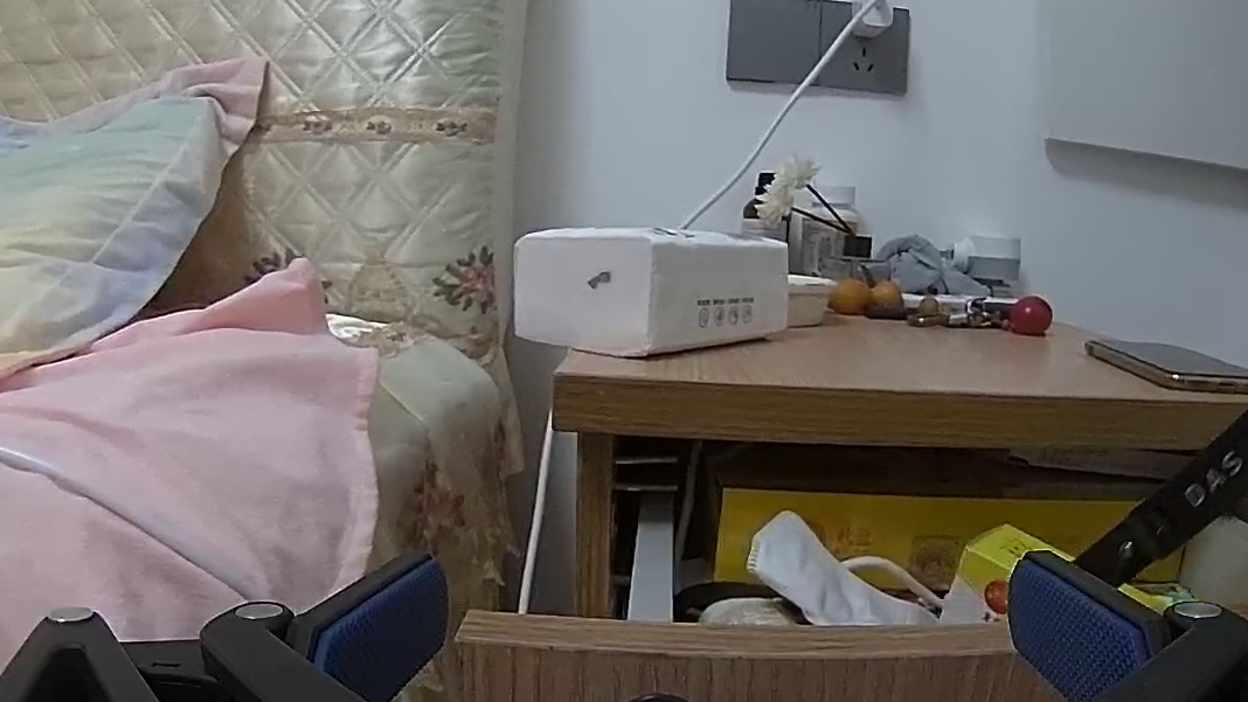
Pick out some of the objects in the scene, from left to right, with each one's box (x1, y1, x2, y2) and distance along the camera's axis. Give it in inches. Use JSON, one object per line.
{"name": "white tissue pack", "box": [513, 228, 789, 356], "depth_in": 15.6}
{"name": "yellow box", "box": [714, 487, 1181, 591], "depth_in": 15.9}
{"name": "white flower", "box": [755, 155, 819, 230], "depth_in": 28.1}
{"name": "small orange fruit", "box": [828, 277, 873, 315], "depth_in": 26.4}
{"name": "gray cloth", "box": [864, 236, 989, 297], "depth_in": 28.8}
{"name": "red ball", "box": [1007, 294, 1054, 336], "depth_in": 24.0}

